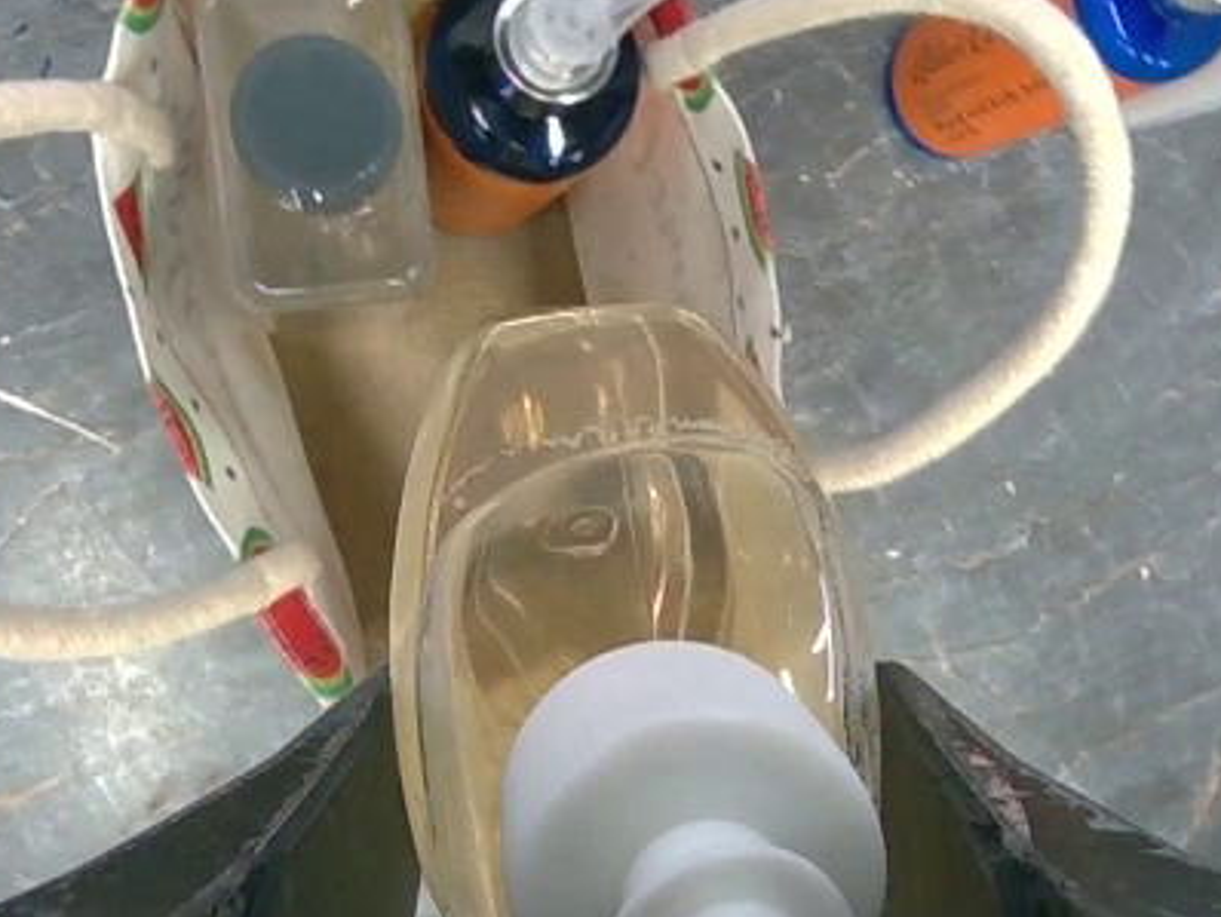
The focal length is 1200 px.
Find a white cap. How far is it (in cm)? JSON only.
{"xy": [691, 829], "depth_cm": 9.8}
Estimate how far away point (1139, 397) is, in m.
0.518
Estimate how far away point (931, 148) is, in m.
0.467
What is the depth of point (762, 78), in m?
0.456
